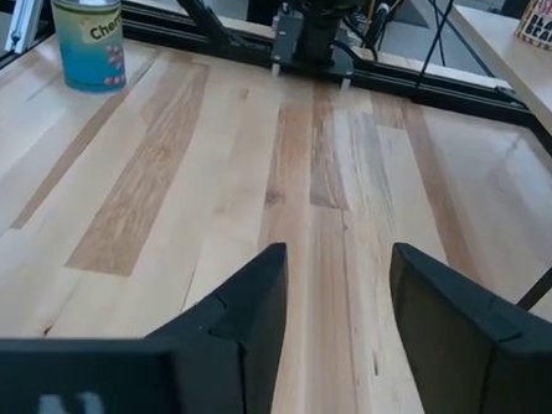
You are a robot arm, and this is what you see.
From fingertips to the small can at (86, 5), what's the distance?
Something like 42.5 cm.

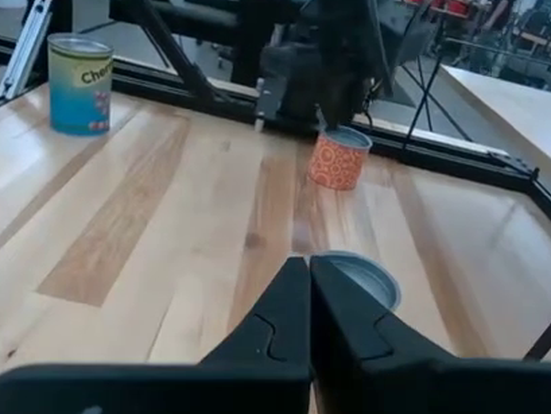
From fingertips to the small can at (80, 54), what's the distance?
Something like 43.4 cm.

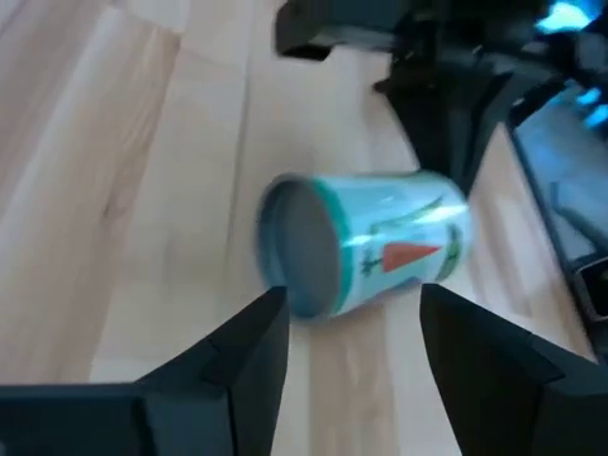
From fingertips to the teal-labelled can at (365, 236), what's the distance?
Something like 5.3 cm.

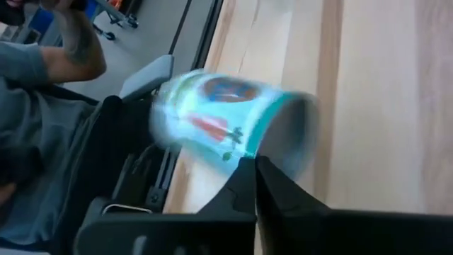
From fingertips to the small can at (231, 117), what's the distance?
Something like 2.6 cm.

